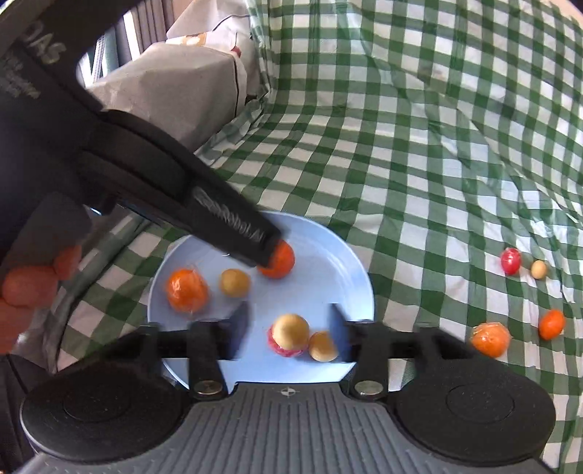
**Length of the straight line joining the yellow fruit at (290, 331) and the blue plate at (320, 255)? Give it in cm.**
Somewhere around 9.4 cm.

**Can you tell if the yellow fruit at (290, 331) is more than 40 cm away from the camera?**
No

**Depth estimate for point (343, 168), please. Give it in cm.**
38.2 cm from the camera.

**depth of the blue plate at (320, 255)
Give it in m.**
Roughly 0.269 m from the viewpoint.

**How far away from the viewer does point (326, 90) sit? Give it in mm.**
Roughly 462 mm.

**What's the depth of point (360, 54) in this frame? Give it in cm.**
Depth: 41.1 cm.

